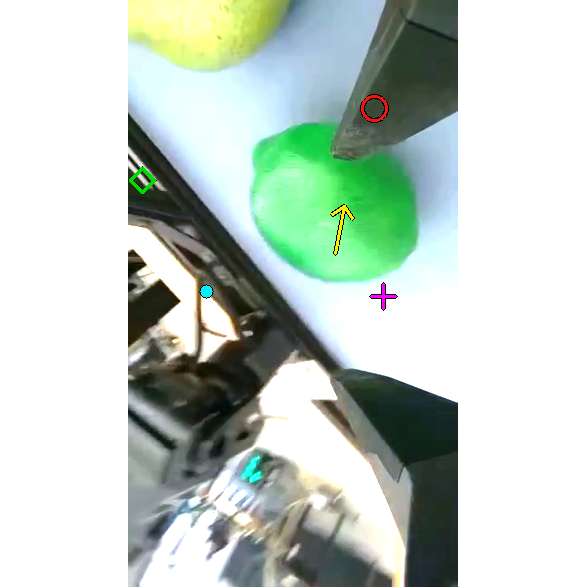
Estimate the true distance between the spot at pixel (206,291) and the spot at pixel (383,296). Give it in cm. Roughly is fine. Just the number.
16
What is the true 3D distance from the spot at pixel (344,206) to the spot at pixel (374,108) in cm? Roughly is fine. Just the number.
4
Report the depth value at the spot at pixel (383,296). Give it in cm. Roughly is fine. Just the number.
20
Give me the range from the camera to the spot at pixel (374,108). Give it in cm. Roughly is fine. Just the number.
8
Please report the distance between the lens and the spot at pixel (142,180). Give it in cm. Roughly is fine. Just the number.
24
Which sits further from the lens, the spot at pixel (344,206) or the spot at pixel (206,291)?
spot at pixel (206,291)
